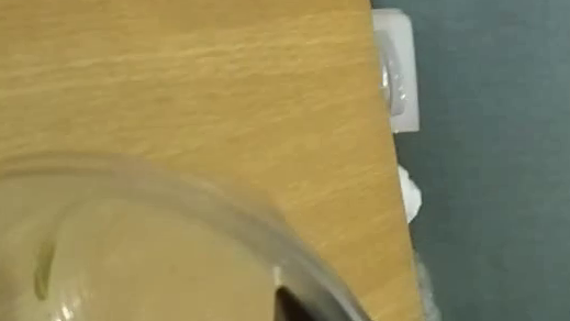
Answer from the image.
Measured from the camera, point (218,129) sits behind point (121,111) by 40mm.
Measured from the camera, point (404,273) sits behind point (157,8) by 131mm.
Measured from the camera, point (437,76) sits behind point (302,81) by 553mm.
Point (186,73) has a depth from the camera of 282mm.
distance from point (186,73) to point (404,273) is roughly 175mm
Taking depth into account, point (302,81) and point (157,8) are 88mm apart.
